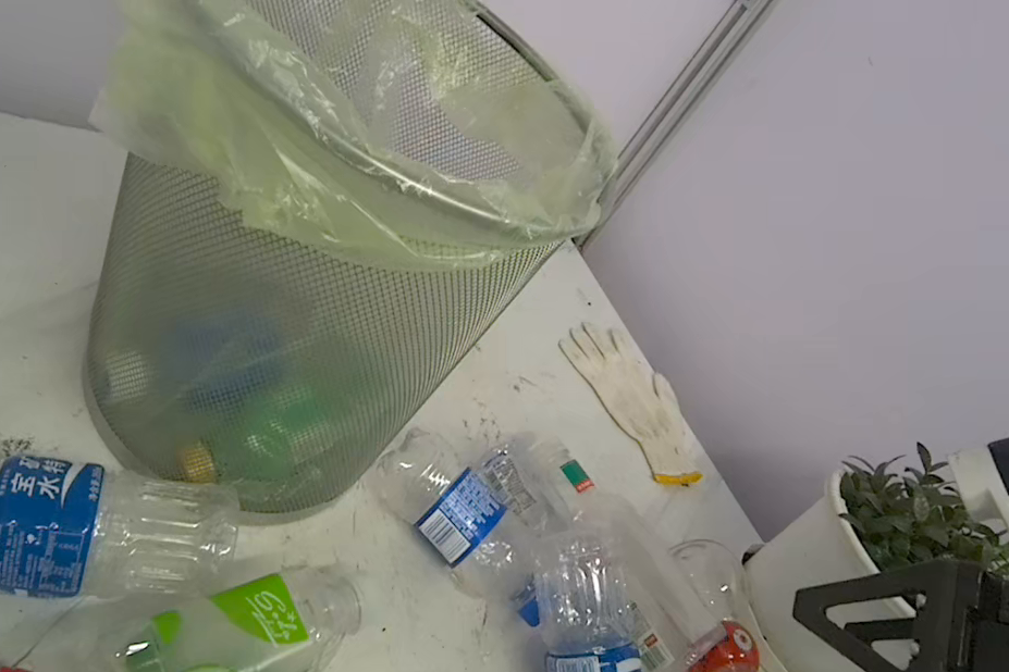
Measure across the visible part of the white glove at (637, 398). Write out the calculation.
Physical span ≈ 21.2 cm
Endpoints: (584, 325), (698, 481)
Apparent span = √((698 − 584)² + (481 − 325)²) = 193 px
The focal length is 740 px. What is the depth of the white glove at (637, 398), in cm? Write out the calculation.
Distance = focal length × physical span / apparent span = 740 × 21.2 / 193 = 81.3 cm
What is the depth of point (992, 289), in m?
0.714
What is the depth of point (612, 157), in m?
0.424
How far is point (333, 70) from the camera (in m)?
0.505
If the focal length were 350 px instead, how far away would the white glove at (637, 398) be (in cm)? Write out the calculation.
Distance = focal length × physical span / apparent span = 350 × 21.2 / 193 = 38.4 cm
